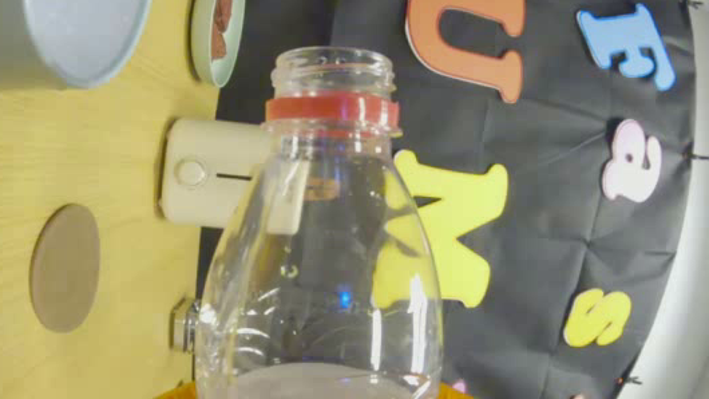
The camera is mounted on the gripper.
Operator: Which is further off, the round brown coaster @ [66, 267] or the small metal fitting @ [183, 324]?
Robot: the small metal fitting
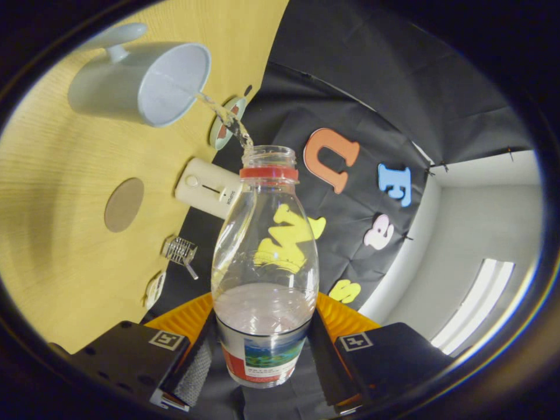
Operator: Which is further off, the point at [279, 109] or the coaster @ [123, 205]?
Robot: the point at [279, 109]
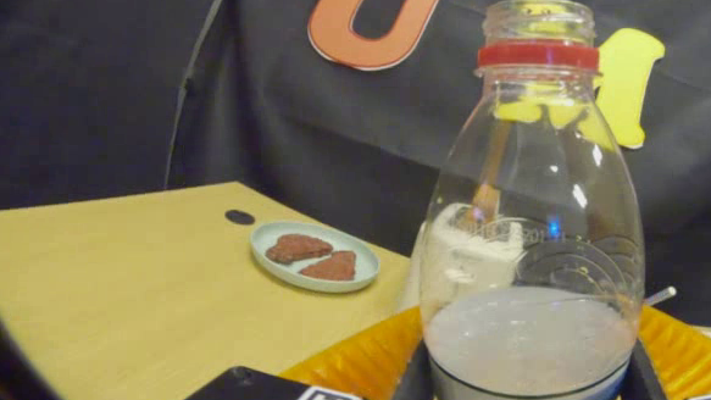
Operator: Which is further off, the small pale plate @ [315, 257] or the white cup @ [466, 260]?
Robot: the small pale plate
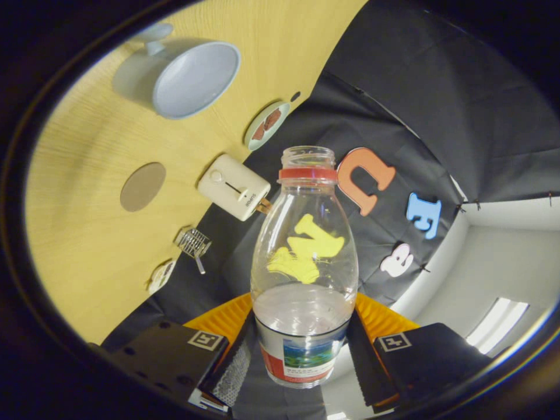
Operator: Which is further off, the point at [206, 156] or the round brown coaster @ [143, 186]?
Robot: the point at [206, 156]
